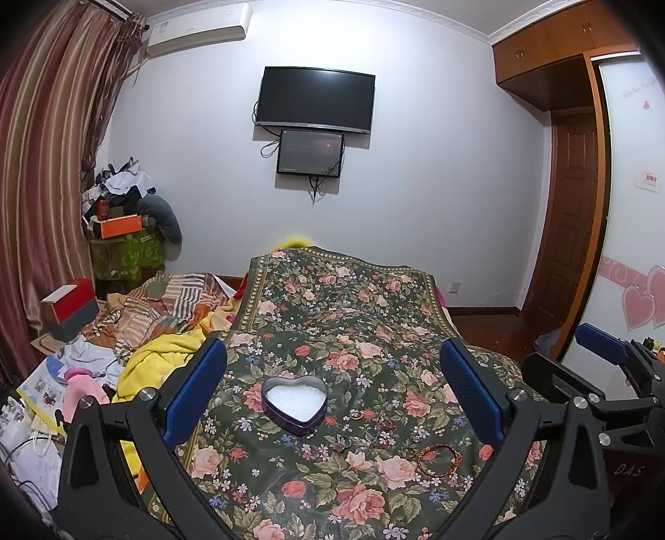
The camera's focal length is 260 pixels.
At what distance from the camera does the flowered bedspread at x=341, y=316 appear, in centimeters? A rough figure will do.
The camera is 70 cm from the flowered bedspread at x=341, y=316.

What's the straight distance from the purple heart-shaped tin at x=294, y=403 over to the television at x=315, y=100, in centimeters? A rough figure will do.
roughly 162 cm

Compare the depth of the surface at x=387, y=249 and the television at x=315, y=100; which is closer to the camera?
The television at x=315, y=100 is nearer.

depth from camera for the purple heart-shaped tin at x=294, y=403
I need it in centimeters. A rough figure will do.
I'd say 33 cm.

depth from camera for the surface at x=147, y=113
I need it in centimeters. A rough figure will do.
I'd estimate 128 cm.

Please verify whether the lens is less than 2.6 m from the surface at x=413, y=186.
yep

